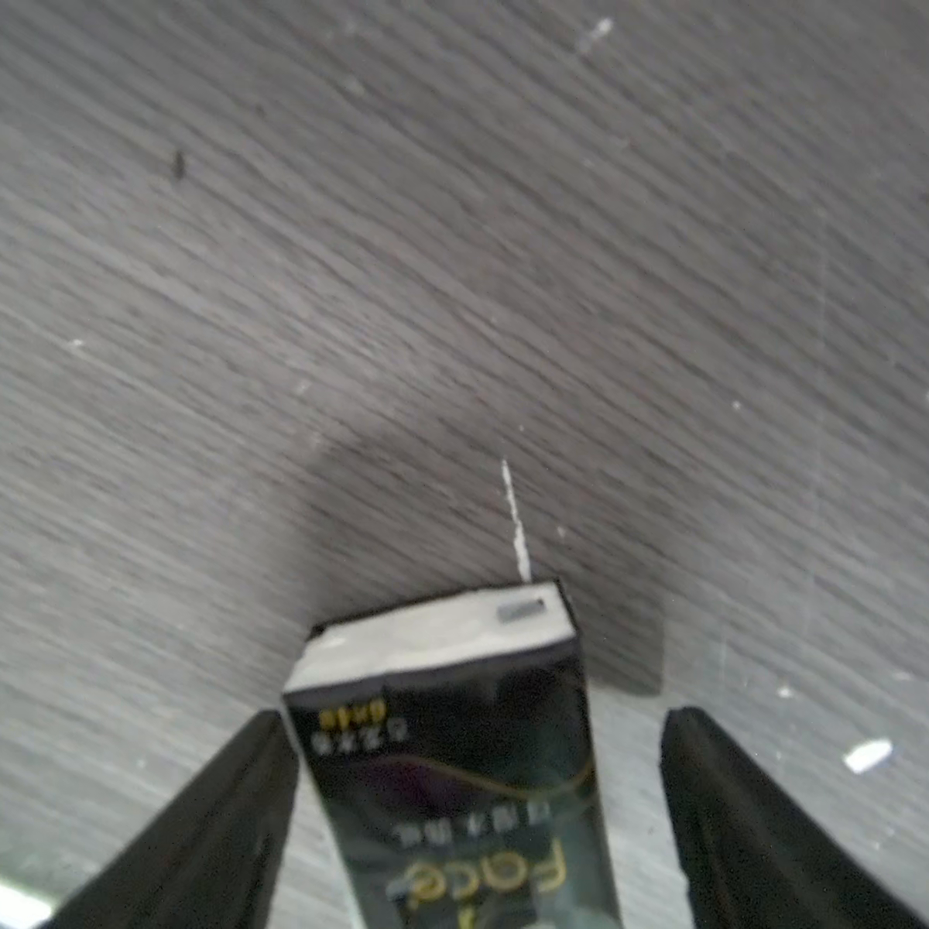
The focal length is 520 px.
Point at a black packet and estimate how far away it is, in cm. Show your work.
Pixel: (437, 701)
Edge pixels: (318, 792), (593, 752)
Size in the image = sqrt((593 - 318)**2 + (792 - 752)**2) = 278 px
Real size ~ 4.3 cm
Depth = focal length * real size / size in the image = 520 * 4.3 / 278 = 8.0 cm
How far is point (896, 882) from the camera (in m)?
0.117
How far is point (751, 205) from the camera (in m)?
0.079
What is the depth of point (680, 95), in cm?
7.5
